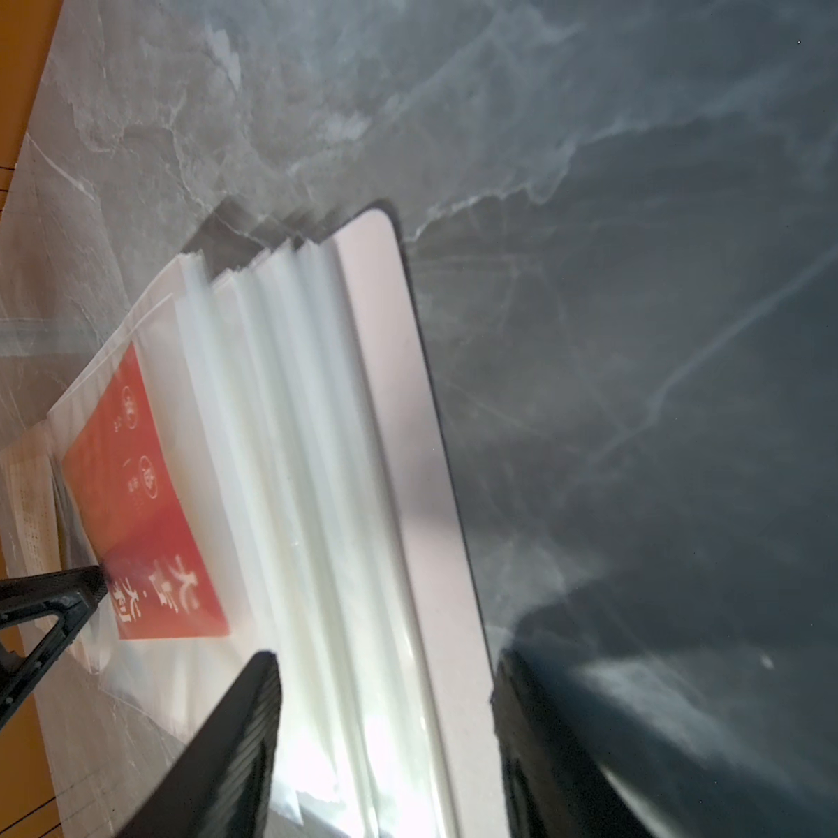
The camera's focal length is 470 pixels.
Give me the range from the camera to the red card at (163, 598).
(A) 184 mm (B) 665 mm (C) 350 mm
A
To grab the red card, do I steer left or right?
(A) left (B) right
A
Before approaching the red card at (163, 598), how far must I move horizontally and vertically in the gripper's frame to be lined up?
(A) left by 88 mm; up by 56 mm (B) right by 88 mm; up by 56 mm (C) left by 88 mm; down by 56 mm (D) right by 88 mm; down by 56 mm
C
